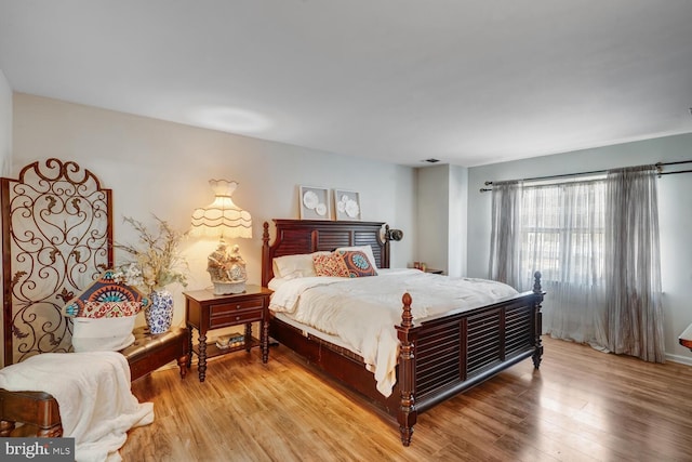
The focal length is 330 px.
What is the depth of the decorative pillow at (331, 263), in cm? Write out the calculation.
Endpoints: (313, 265), (346, 265)
True size ≈ 36.9 cm
Apparent size = 346 - 313 = 33 px
Depth = focal length × true size / apparent size = 330 × 36.9 / 33 = 369.0 cm
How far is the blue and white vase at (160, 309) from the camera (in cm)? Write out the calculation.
Endpoints: (159, 289), (159, 334)
True size ≈ 37.7 cm
Apparent size = 334 - 289 = 45 px
Depth = focal length × true size / apparent size = 330 × 37.7 / 45 = 276.5 cm
